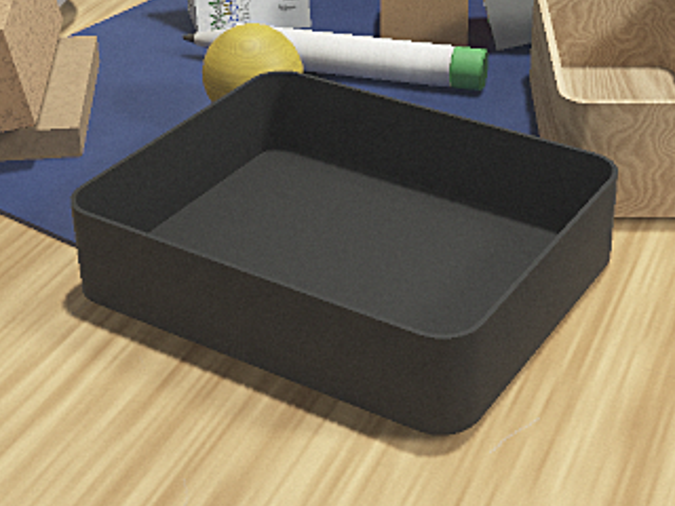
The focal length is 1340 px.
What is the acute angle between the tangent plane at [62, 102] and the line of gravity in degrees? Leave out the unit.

90

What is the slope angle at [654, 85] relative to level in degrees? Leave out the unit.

0

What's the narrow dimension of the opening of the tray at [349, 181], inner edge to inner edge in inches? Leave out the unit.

5

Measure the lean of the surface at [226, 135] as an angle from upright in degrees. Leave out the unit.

0

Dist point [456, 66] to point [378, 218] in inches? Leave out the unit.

4

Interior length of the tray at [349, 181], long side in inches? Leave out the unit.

6

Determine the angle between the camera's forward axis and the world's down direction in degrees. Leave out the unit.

57

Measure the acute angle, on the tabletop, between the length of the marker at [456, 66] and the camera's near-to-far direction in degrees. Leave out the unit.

72

